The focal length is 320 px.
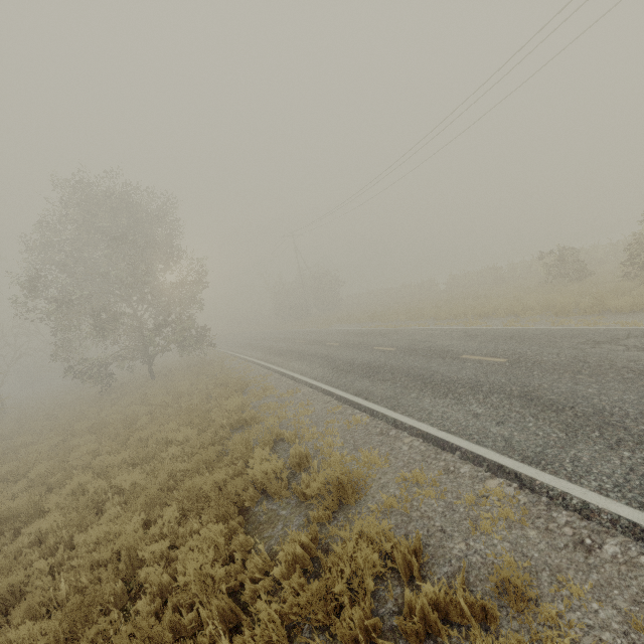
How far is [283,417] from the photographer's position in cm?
976

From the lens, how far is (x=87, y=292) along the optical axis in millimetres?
18156

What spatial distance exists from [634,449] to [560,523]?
167 cm

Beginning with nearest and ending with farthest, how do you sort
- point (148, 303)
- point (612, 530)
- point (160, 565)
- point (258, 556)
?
point (612, 530) → point (258, 556) → point (160, 565) → point (148, 303)

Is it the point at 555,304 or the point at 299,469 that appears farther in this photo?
the point at 555,304

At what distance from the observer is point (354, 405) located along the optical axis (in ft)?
29.7

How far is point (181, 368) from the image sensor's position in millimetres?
25812

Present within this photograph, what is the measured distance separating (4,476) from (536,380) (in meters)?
15.8

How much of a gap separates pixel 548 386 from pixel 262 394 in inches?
372

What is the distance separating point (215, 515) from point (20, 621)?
2668 mm

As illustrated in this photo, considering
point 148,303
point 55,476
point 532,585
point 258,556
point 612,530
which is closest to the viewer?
point 532,585

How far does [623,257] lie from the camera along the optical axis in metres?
19.8

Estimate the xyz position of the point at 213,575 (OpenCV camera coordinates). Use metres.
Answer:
(-1.41, 3.31, 4.21)

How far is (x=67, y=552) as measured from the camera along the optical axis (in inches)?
230

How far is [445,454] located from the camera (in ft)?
18.9

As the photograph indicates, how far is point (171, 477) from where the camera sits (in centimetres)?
762

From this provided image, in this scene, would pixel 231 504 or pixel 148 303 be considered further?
pixel 148 303

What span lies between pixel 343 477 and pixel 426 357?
6.91m

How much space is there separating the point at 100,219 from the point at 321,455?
18.7m

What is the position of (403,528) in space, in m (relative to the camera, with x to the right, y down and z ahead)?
(1.11, 2.84, 4.42)

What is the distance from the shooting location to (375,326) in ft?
70.7

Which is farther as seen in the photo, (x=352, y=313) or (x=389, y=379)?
(x=352, y=313)

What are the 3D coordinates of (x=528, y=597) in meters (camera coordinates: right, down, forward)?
(1.90, 2.52, 2.95)
